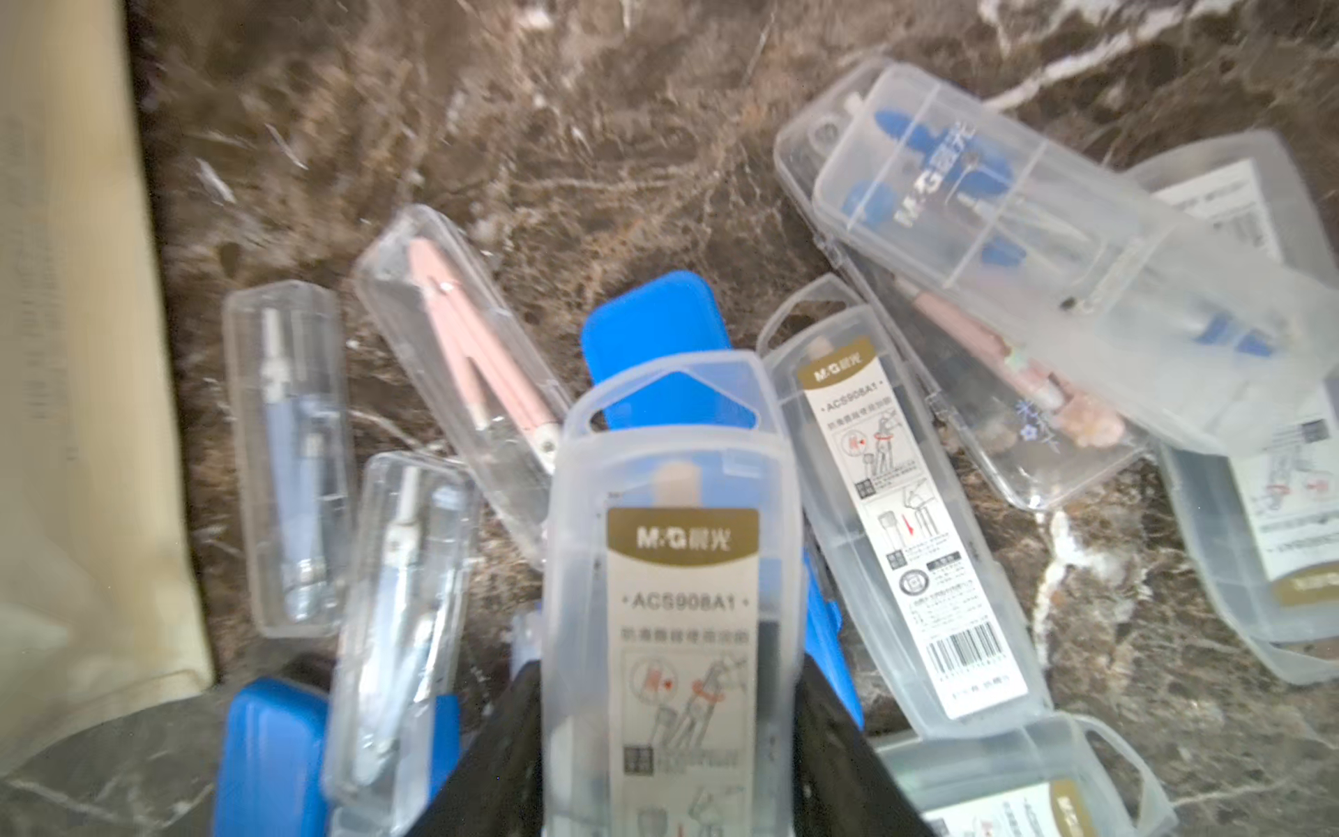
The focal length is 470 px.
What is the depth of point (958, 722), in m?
0.15
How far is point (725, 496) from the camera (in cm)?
7.3
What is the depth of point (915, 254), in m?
0.13
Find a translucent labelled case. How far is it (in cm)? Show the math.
Position in the image: (281, 321)
Edges: (236, 464), (351, 454)
Size in pixels = sqrt((351 - 236)^2 + (464 - 454)^2) = 115 px
Actual size: about 5.2 cm
Distance = focal length * actual size / size in pixels = 470 * 5.2 / 115 = 21.3 cm
